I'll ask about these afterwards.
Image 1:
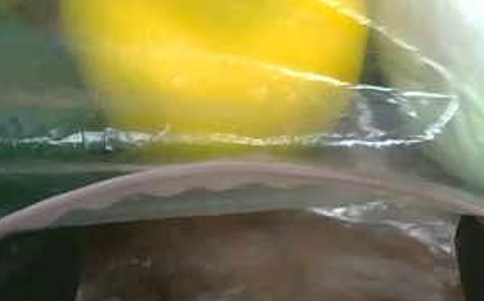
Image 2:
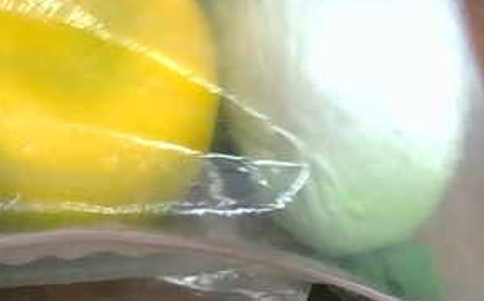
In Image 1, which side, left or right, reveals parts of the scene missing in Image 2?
left
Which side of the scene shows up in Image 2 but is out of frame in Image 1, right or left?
right
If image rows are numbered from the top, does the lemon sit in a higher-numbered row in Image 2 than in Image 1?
yes
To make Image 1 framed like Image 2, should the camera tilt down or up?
up
